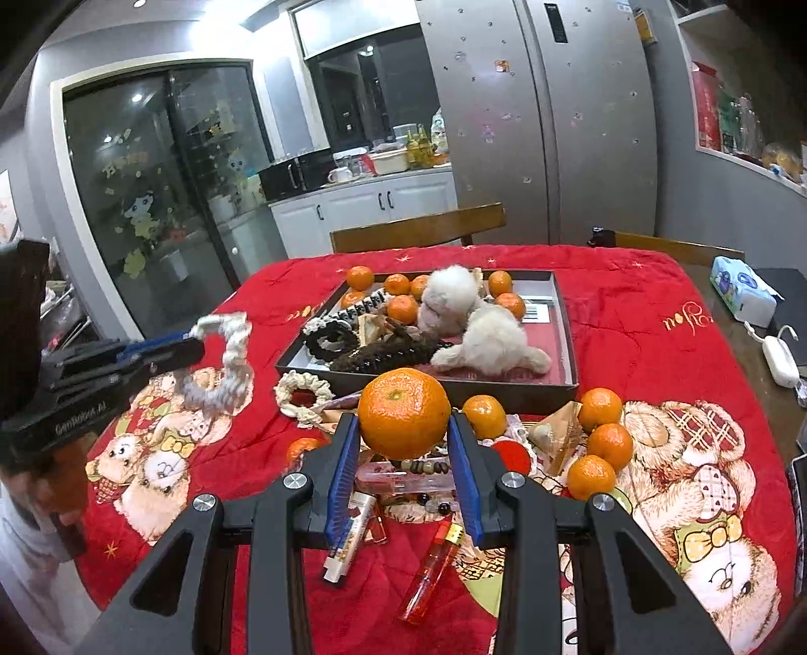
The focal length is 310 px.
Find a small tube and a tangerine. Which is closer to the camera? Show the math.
Small tube: pixel (441, 553), depth ≈ 17.7 cm
Tangerine: pixel (404, 408), depth ≈ 11.2 cm
Compare the depths: 11.2 < 17.7
Closer: tangerine
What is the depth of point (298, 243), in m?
2.064
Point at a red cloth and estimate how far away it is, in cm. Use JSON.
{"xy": [640, 344], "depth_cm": 28.8}
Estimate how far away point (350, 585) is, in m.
0.171
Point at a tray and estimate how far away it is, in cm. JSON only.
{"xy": [525, 392], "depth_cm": 24.6}
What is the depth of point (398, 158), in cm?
158.7
